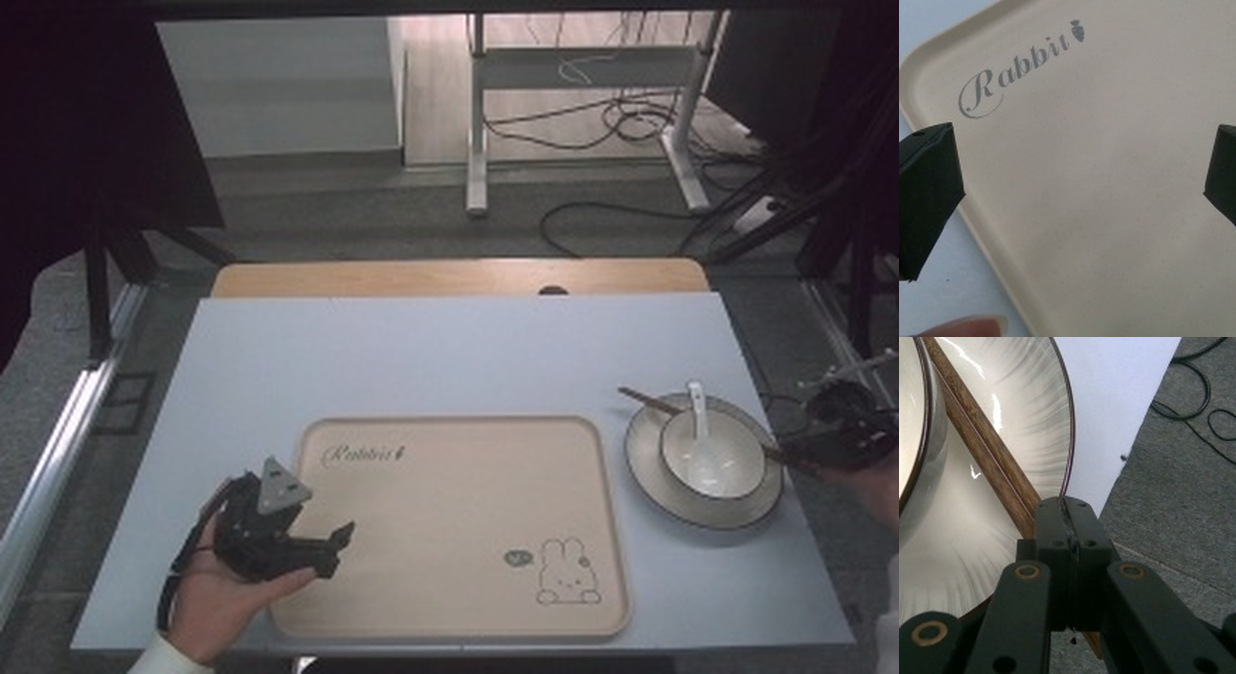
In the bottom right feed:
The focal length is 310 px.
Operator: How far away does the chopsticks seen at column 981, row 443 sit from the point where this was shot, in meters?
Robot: ~0.111 meters
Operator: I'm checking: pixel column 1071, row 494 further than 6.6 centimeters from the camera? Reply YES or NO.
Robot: YES
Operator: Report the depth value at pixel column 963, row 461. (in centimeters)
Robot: ~14.4 centimeters
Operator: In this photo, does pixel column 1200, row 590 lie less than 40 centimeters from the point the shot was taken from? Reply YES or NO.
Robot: NO
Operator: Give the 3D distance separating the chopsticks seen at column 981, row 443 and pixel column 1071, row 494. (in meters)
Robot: ~0.061 meters
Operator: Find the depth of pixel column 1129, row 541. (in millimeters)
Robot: ~817 millimeters
